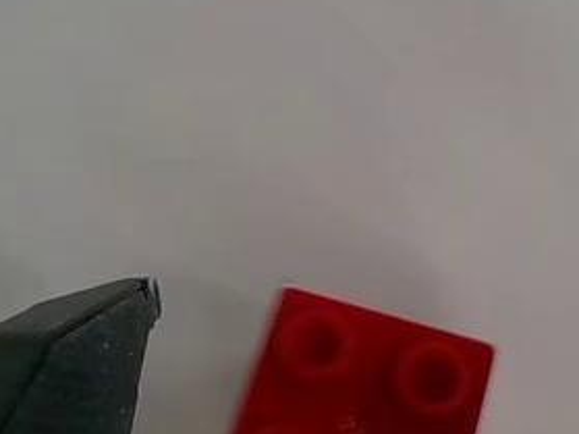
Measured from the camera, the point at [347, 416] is 4.4 in away.
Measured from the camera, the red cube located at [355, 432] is 4.3 in away.
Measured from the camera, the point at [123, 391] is 3.8 in away.
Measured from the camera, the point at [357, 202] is 6.2 in away.
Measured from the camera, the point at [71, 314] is 3.4 in away.
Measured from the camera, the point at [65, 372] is 3.1 in away.
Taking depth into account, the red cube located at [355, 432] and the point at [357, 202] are 2.2 in apart.
